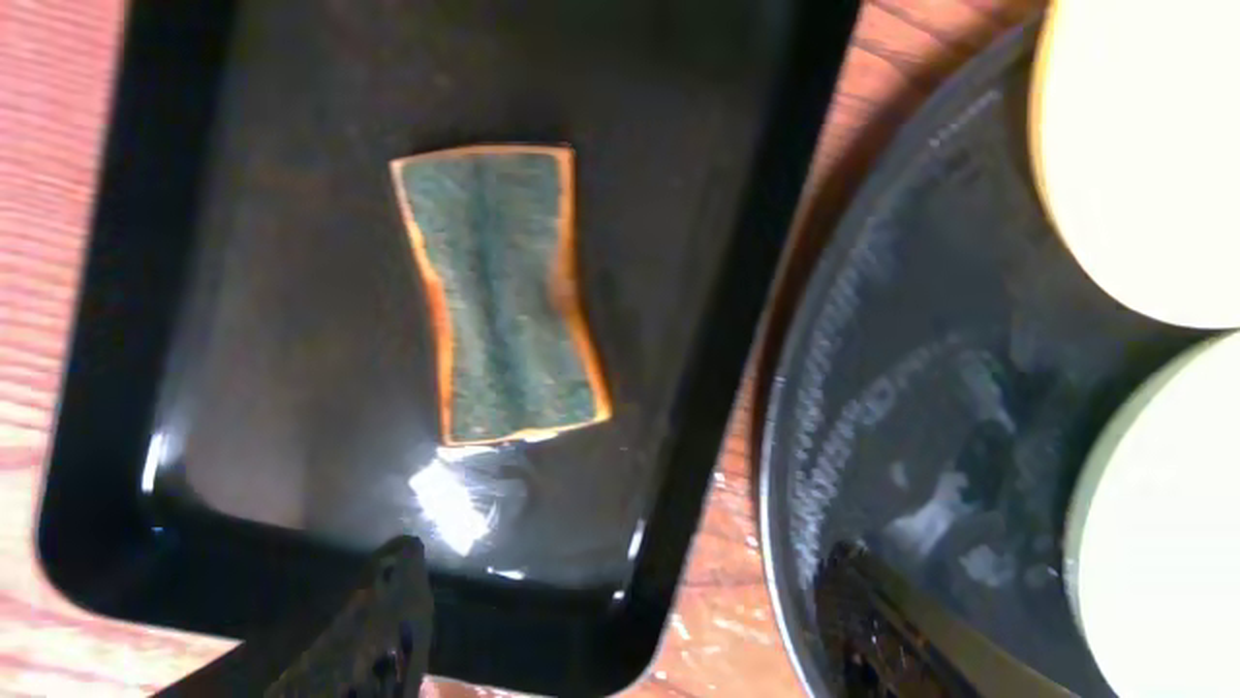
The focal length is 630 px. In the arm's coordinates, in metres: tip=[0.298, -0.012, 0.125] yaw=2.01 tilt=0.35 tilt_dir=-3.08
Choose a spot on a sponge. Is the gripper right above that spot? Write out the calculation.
Sponge: at (500, 291)
Where the gripper would land: (577, 414)
Offset right in the picture ≈ -0.023 m
Offset up in the picture ≈ 0.037 m
Picture right, in the arm's axes = (cos(yaw), sin(yaw)) = (cos(2.01), sin(2.01)) = (-0.425, 0.905)
Picture up, in the arm's axes = (-sin(yaw), cos(yaw)) = (-0.905, -0.425)
Move = offset right · picture right + offset up · picture up = -0.023 · (-0.425, 0.905) + 0.037 · (-0.905, -0.425) = (-0.024, -0.037) m
Target = tip + move = (0.298, -0.012) + (-0.024, -0.037) = (0.274, -0.049) m
Distance to move = √((-0.024)² + (-0.037)²) = 0.044 m
Lined up (within 0.02 m)? 0.044 ≥ 0.02, so no
